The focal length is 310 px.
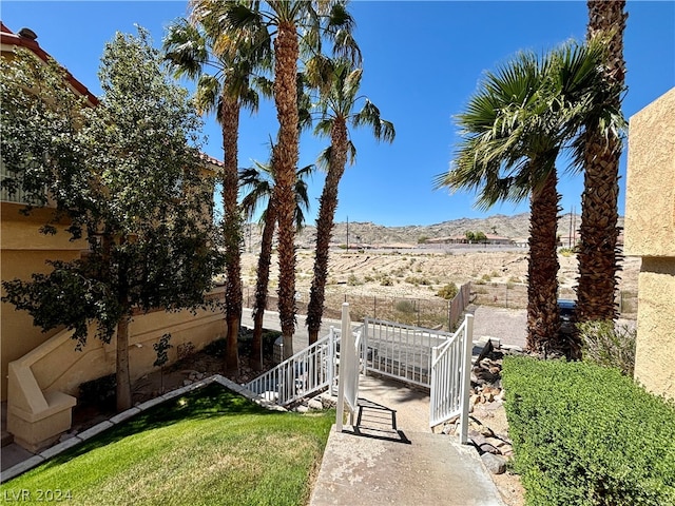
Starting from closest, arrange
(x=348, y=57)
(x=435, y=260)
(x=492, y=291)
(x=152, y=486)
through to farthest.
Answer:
(x=152, y=486) → (x=348, y=57) → (x=492, y=291) → (x=435, y=260)

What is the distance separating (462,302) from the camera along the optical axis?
14.9 meters

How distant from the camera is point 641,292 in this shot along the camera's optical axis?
3314 mm

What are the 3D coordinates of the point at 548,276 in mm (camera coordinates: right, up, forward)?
(4454, -500, 6516)

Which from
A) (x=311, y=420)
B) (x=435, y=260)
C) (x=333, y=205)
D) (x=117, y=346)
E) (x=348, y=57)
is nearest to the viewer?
(x=311, y=420)

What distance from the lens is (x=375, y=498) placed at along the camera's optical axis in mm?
3088

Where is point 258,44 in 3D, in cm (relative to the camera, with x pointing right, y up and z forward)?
(-208, 550, 817)

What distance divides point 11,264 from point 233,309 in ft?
17.0

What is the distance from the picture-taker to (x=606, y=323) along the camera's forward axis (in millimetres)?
5184

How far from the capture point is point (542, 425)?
2.56 meters

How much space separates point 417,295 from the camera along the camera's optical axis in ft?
85.0

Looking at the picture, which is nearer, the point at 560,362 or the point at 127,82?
the point at 560,362

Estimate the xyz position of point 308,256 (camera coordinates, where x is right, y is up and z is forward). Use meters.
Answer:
(-5.45, -0.69, 58.09)

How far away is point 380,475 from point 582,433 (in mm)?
2113

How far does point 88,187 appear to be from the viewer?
19.5 ft

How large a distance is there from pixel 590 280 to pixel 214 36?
1000cm

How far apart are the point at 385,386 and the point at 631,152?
6.50 metres

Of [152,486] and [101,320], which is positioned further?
[101,320]

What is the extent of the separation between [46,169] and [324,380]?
22.4 ft

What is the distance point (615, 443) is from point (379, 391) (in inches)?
227

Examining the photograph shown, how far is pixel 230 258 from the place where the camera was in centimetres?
812

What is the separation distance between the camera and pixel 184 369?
980 cm

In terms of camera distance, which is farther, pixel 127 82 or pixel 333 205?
pixel 333 205
